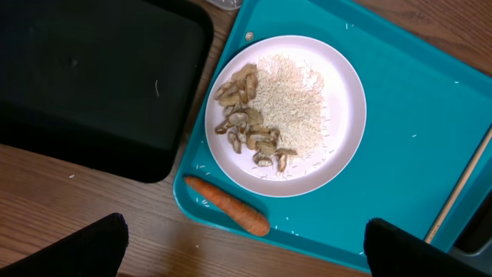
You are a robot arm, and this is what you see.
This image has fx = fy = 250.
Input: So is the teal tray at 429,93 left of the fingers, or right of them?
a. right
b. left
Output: a. right
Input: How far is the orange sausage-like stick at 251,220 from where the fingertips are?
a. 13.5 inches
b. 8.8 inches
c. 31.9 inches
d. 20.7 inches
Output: b. 8.8 inches
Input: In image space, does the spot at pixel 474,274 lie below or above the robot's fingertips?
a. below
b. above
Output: a. below
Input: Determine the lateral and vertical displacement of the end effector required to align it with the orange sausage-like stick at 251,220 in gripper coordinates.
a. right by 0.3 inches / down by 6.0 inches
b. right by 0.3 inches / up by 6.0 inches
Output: a. right by 0.3 inches / down by 6.0 inches
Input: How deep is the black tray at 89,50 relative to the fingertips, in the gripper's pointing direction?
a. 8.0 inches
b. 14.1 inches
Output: a. 8.0 inches
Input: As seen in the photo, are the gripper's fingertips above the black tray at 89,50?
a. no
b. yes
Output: a. no
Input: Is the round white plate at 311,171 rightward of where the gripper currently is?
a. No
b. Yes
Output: b. Yes
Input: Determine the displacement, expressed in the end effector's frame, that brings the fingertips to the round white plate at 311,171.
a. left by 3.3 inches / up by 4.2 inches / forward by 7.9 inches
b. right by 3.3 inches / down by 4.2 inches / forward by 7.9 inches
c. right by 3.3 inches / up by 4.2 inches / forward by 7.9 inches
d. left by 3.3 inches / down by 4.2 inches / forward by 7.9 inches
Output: b. right by 3.3 inches / down by 4.2 inches / forward by 7.9 inches
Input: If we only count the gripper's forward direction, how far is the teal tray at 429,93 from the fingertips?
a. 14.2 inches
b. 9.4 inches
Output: b. 9.4 inches
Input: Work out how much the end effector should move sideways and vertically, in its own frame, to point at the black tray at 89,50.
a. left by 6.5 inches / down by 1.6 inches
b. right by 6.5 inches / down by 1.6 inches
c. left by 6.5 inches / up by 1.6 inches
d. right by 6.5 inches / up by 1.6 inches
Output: c. left by 6.5 inches / up by 1.6 inches
